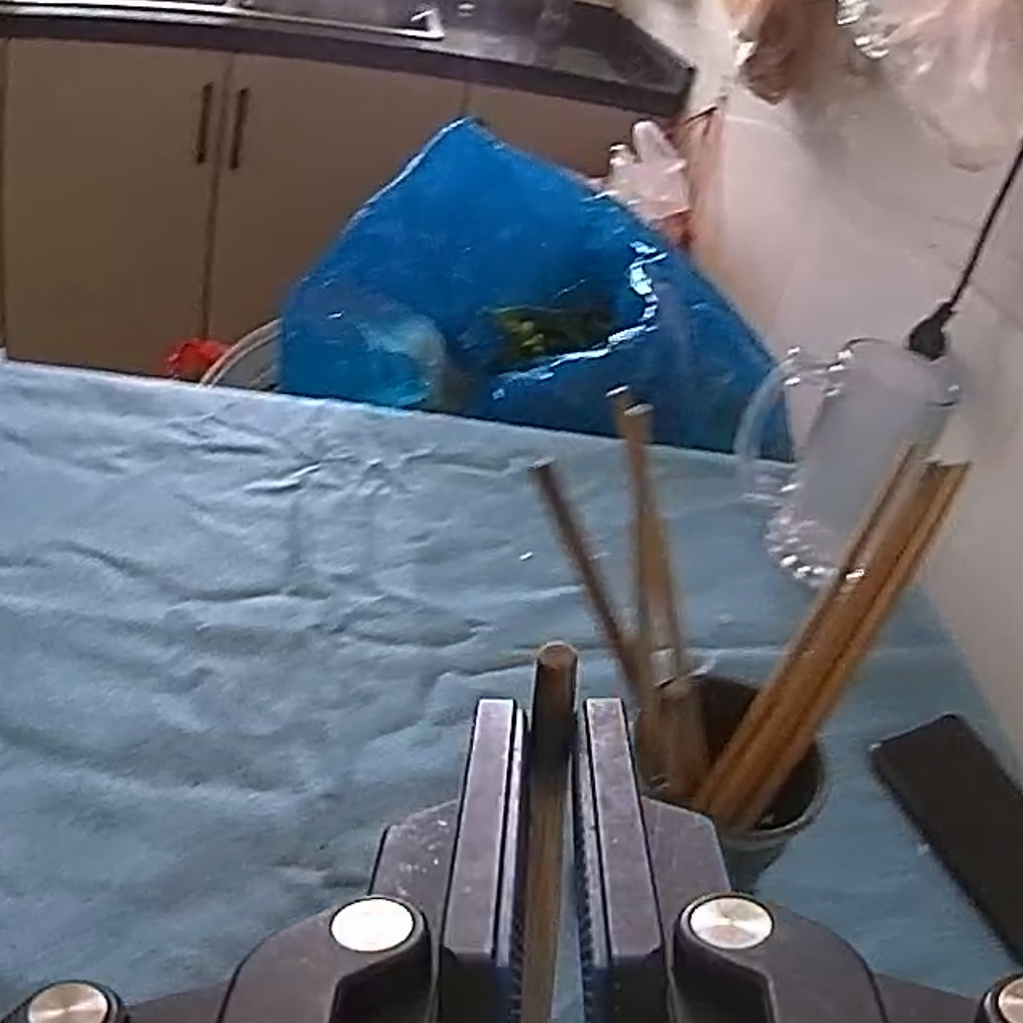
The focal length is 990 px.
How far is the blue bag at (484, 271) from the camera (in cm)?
92.0
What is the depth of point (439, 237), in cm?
87.2
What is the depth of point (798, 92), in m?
1.115
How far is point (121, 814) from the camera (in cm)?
37.3
